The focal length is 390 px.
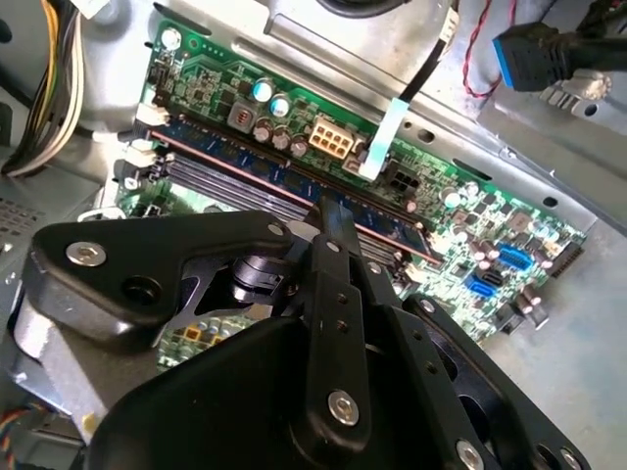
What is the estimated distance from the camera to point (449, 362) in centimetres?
10.4

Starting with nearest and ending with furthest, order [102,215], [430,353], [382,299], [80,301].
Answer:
[80,301] < [430,353] < [382,299] < [102,215]

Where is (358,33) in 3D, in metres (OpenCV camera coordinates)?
(0.021, -0.092, 0.177)

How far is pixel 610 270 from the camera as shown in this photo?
0.203 metres

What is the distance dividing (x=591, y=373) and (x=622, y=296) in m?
0.042

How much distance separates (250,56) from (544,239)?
184mm

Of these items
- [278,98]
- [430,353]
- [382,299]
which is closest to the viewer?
[430,353]

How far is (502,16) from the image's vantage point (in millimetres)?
171

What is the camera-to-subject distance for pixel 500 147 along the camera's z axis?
203 mm

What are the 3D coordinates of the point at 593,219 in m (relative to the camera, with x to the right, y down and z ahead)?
(0.161, -0.008, 0.220)

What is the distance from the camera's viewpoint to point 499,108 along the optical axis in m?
0.178

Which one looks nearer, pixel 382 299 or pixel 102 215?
pixel 382 299

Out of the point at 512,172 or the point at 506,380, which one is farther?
the point at 512,172

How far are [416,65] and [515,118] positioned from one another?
0.053 m

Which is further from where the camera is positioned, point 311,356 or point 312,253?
point 312,253

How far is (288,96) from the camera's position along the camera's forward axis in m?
0.174

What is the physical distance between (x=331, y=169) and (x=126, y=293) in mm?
139

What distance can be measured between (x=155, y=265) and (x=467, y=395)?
0.082m

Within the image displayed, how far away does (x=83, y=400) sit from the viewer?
0.198 ft

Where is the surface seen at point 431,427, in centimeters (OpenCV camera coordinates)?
(2.1, 3.3, 6.6)

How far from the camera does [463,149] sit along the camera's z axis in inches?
7.91

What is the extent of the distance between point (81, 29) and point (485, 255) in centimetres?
22.6

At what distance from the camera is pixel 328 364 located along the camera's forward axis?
7.0cm
